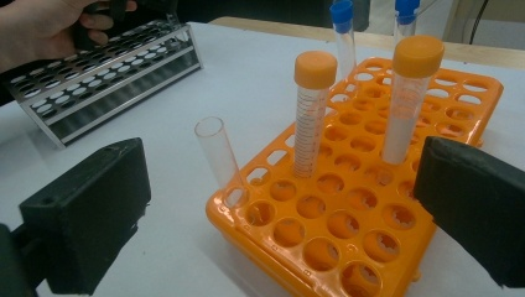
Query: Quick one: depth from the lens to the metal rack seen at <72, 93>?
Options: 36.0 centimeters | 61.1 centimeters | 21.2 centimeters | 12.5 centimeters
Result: 36.0 centimeters
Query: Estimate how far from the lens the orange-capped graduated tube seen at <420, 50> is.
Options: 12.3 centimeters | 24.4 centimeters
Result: 12.3 centimeters
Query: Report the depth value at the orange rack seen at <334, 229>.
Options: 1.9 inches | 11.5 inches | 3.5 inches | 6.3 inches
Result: 6.3 inches
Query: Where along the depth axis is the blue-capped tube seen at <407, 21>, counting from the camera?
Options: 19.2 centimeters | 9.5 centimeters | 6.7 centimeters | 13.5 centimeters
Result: 19.2 centimeters
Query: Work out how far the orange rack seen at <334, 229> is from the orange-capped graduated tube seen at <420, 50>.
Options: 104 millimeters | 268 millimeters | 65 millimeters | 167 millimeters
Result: 104 millimeters
